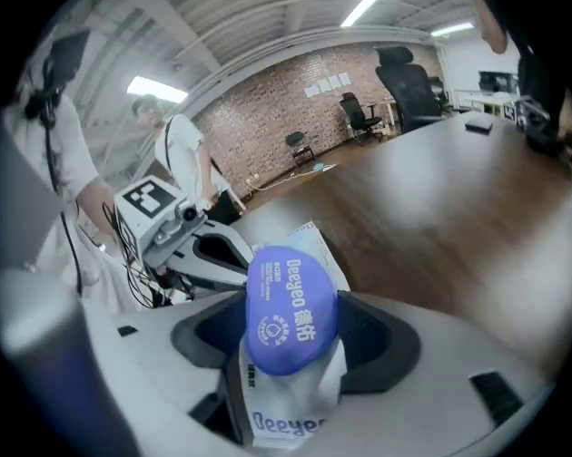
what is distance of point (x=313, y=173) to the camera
About 2.504 meters.

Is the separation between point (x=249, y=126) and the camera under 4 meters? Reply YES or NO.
YES.

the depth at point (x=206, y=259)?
About 0.136 meters.

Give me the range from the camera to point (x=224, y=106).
About 2.282 meters.

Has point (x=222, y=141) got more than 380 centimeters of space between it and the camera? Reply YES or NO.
NO.

